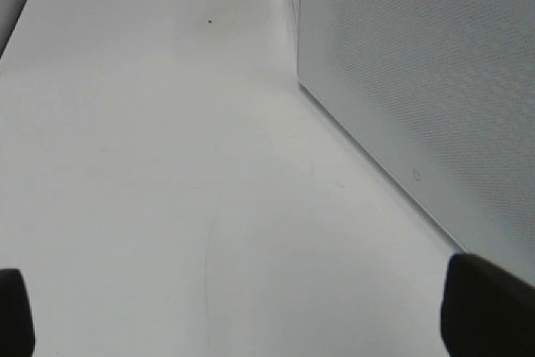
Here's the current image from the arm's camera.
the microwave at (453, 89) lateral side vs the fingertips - Right
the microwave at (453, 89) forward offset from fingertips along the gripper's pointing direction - 24cm
